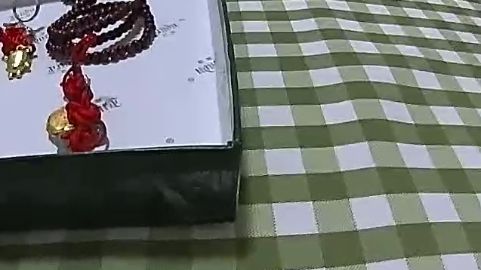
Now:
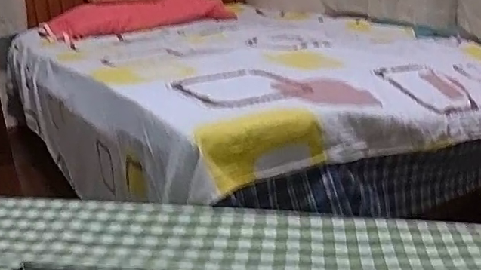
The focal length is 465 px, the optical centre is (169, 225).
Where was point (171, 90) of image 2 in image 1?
out of view
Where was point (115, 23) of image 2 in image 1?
out of view
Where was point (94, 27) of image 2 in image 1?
out of view
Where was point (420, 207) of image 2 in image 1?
out of view
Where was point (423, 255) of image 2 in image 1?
out of view
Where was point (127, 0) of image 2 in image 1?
out of view
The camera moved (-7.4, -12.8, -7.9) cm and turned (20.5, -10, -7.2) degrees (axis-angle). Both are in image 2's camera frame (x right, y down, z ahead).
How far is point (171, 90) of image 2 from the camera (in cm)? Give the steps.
Same point in image 1: out of view, so can't triangulate
Depth by eye ≈ 85.9 cm
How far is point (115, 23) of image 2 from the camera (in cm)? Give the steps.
Same point in image 1: out of view, so can't triangulate
Depth by eye ≈ 201.2 cm
